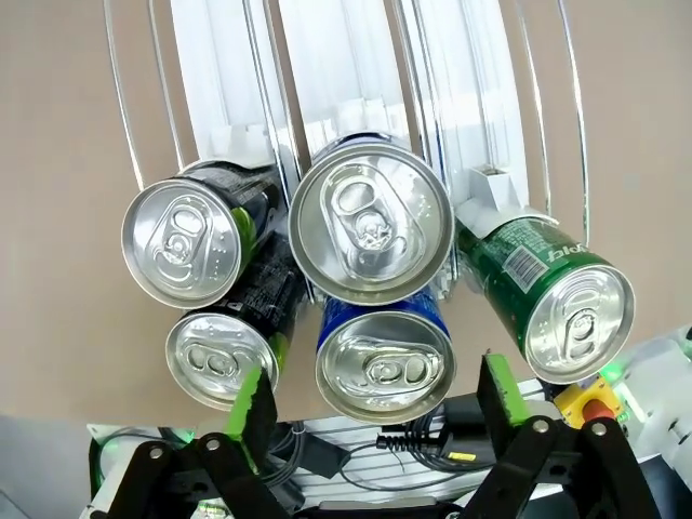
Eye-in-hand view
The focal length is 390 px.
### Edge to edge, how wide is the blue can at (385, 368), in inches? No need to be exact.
2 in

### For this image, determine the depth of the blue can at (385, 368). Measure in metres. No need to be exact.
0.14 m

